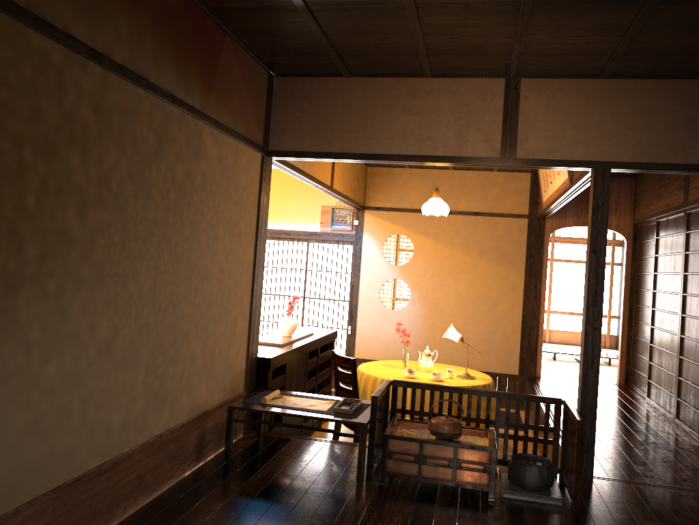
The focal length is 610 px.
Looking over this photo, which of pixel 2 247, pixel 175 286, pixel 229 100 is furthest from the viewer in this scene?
pixel 229 100

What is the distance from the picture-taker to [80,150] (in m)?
2.39

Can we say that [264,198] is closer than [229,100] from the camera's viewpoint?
No

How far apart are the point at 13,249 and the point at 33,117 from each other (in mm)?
466

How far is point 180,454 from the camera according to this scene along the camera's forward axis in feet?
11.1

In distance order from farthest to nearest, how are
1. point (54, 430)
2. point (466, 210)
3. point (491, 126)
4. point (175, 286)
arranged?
1. point (466, 210)
2. point (491, 126)
3. point (175, 286)
4. point (54, 430)

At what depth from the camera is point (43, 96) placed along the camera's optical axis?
2172 millimetres

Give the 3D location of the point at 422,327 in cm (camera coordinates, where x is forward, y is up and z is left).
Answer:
(799, -108, -96)

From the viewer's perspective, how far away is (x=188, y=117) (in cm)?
323

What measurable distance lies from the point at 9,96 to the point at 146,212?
95 centimetres

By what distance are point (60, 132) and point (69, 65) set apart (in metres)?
0.26

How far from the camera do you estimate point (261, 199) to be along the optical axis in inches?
171

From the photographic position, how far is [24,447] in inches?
86.2

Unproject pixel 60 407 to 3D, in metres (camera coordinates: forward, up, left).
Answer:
(2.37, -0.64, 1.13)

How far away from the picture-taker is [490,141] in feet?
13.5

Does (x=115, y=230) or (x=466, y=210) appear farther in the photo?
(x=466, y=210)

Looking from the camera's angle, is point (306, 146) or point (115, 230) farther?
point (306, 146)

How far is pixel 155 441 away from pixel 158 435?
4cm

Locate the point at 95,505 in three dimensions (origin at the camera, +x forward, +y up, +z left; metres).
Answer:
(2.62, -1.13, 1.10)

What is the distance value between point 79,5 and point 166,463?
2263 millimetres

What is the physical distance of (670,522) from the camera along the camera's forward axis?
327 centimetres

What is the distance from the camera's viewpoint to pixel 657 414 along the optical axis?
596cm

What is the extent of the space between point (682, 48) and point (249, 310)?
3.15m
